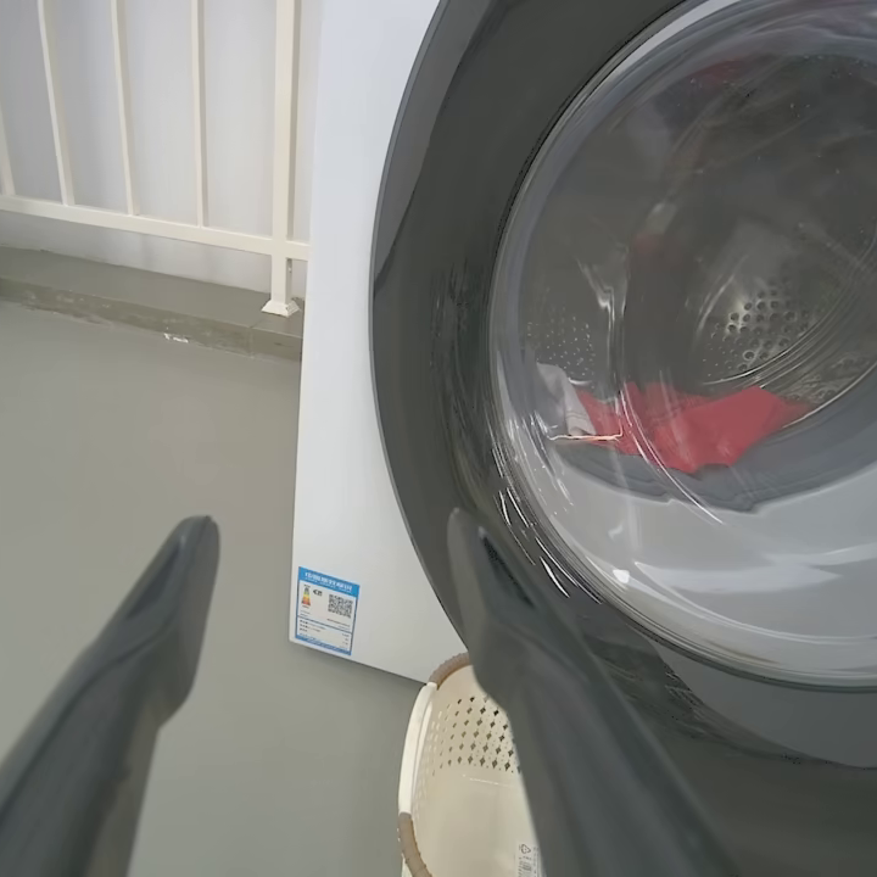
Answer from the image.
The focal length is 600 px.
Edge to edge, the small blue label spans 6 cm.
